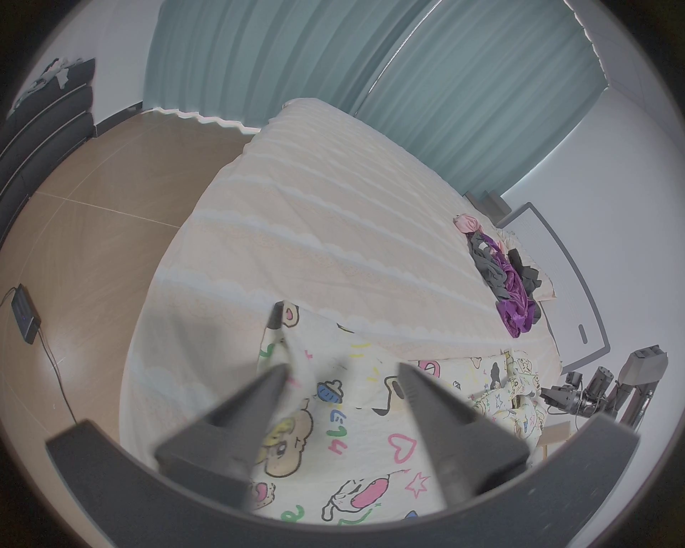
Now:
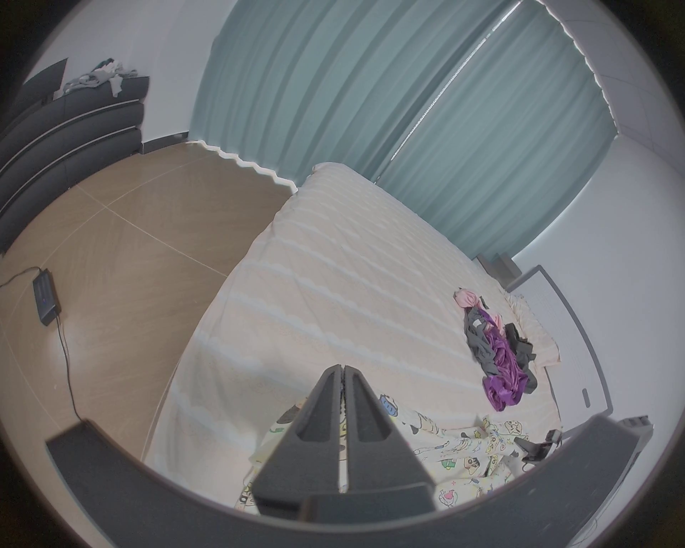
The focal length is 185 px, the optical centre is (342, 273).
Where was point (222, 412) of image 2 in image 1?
[189, 369]
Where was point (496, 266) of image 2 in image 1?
[485, 204]
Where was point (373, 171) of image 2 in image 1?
[350, 106]
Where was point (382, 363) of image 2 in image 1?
[401, 280]
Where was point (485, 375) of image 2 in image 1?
[497, 299]
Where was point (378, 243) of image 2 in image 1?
[368, 163]
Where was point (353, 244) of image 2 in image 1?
[341, 161]
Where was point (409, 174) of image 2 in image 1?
[389, 107]
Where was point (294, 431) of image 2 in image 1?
on the gripper
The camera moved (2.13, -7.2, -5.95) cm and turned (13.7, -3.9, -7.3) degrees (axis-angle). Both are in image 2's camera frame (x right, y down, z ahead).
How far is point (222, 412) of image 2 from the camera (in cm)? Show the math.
Match in image 1: (189, 369)
Lens distortion: too large to triangulate
Depth ≈ 13.9 cm
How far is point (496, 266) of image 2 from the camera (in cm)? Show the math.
Match in image 1: (485, 204)
Lens distortion: too large to triangulate
Depth ≈ 171.4 cm
